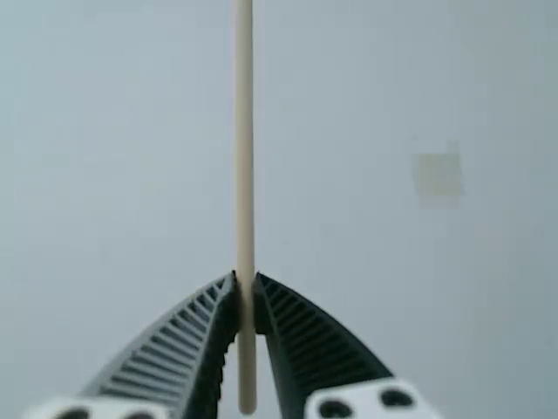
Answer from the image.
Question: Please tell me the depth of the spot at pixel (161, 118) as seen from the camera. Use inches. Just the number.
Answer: 19.0

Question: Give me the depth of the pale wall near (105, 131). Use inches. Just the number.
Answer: 19.1

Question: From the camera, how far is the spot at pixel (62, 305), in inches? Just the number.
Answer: 18.0

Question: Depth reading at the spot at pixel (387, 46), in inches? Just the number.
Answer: 19.0

